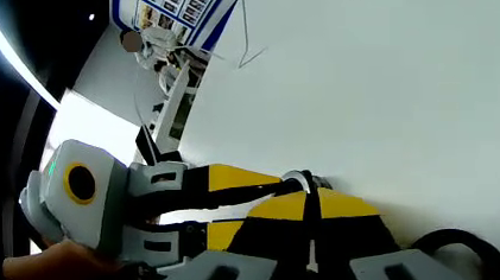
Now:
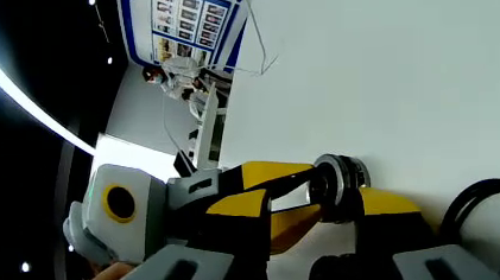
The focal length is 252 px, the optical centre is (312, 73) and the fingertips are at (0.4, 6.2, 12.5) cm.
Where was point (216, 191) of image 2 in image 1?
[179, 187]
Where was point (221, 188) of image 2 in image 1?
[184, 184]
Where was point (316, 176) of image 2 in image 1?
[282, 190]
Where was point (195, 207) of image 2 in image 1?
[160, 197]
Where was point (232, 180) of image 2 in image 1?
[197, 180]
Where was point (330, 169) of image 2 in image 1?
[298, 185]
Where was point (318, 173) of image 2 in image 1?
[285, 188]
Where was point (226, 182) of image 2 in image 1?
[190, 180]
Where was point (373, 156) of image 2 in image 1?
[341, 177]
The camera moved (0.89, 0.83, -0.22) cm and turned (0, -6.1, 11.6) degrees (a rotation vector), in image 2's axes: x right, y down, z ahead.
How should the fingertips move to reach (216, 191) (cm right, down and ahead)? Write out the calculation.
In image 1: (179, 187)
Lens distortion: too large to triangulate
Depth ≈ 15.0 cm
Right of the camera ≈ -6.6 cm
Down from the camera ≈ 8.1 cm
From the fingertips = (right, down, depth) - fingertips = (-6.6, 8.1, 15.0) - (0.4, 6.2, 12.5) = (-7.0, 1.9, 2.5) cm
Between the fingers? no
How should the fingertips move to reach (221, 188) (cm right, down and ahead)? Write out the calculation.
In image 1: (184, 184)
Lens distortion: too large to triangulate
Depth ≈ 15.1 cm
Right of the camera ≈ -6.2 cm
Down from the camera ≈ 7.9 cm
From the fingertips = (right, down, depth) - fingertips = (-6.2, 7.9, 15.1) - (0.4, 6.2, 12.5) = (-6.6, 1.7, 2.6) cm
Between the fingers? no
